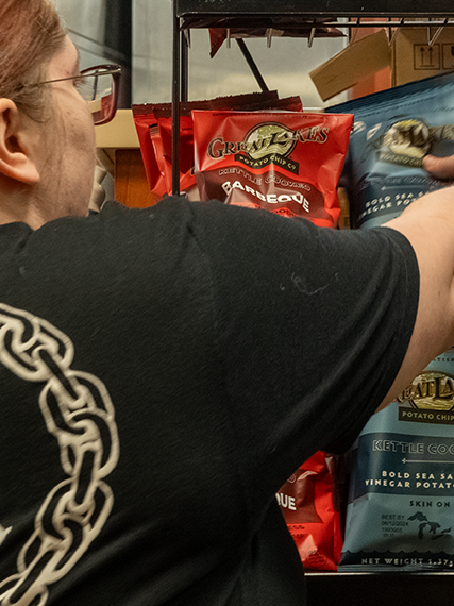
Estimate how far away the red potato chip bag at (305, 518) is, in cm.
114.7
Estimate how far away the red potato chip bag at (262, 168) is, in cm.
117.2
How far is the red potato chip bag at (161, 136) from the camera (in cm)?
126.4
